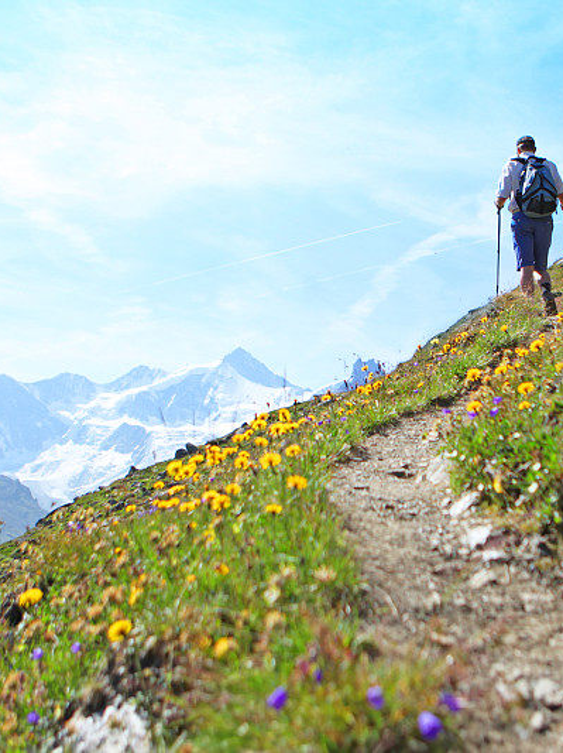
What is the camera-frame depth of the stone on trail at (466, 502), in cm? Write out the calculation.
Opposite edges: (450, 516), (479, 492)
Real span parallel to the image plane ≈ 37.8 cm
Span in pixels = √((479 − 450)² + (516 − 492)²) = 38 px
Focal length ≈ 600 px
Depth = focal length × real span / span in pixels = 600 × 37.8 / 38 = 596.8 cm
